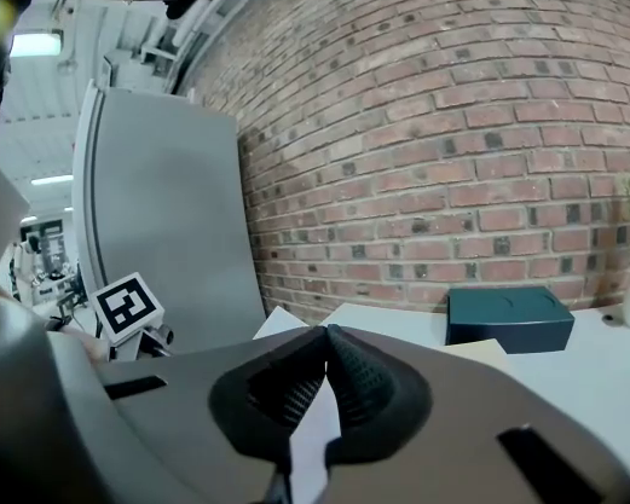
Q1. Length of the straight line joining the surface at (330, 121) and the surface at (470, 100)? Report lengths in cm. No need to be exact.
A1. 39 cm

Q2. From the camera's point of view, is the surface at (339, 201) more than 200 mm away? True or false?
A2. True

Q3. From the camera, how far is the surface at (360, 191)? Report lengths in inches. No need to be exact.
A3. 19 in

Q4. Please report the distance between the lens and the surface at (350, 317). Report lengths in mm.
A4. 515 mm

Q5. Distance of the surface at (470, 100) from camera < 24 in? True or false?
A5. True

